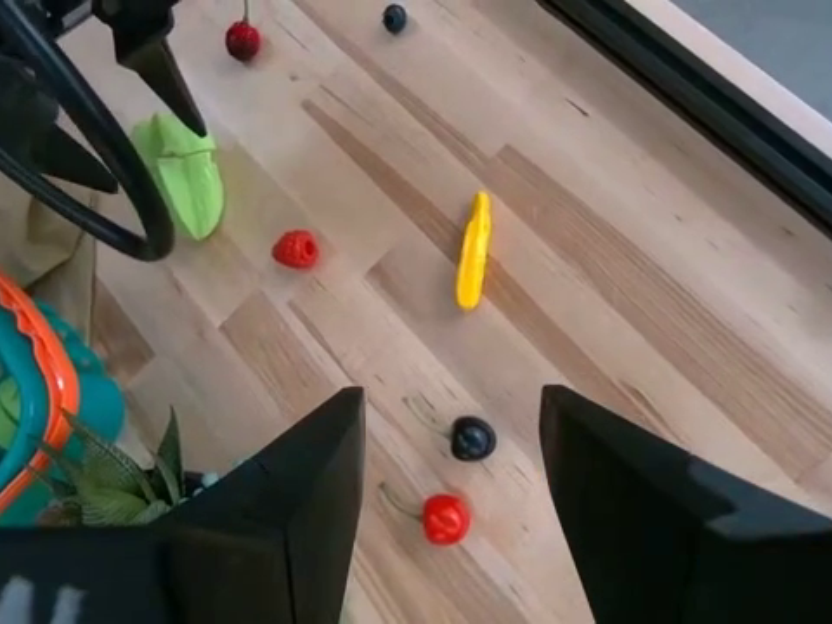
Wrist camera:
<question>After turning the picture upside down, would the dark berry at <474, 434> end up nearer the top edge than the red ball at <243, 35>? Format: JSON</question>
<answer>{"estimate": "yes"}</answer>
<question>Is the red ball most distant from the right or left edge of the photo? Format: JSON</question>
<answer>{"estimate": "right"}</answer>
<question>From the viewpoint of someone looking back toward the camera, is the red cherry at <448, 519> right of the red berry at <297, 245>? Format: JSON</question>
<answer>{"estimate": "no"}</answer>
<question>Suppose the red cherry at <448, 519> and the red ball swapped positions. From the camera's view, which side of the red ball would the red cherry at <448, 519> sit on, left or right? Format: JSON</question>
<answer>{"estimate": "left"}</answer>
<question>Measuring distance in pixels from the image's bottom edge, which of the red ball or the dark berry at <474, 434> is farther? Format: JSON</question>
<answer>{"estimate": "the red ball"}</answer>
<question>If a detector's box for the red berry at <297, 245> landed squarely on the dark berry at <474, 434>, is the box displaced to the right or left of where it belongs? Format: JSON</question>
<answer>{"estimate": "right"}</answer>
